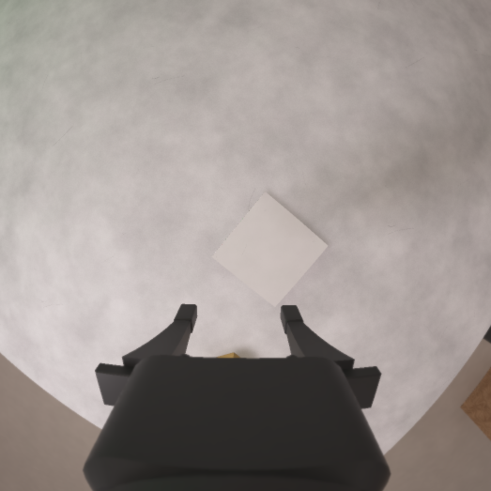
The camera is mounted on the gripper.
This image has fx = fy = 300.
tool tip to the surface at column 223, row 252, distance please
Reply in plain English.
The surface at column 223, row 252 is located 107 millimeters from the end effector's fingertips.
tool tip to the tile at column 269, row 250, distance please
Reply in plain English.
The tile at column 269, row 250 is located 109 millimeters from the end effector's fingertips.
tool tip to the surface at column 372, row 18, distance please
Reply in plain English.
The surface at column 372, row 18 is located 321 millimeters from the end effector's fingertips.
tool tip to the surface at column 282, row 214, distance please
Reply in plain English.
The surface at column 282, row 214 is located 122 millimeters from the end effector's fingertips.
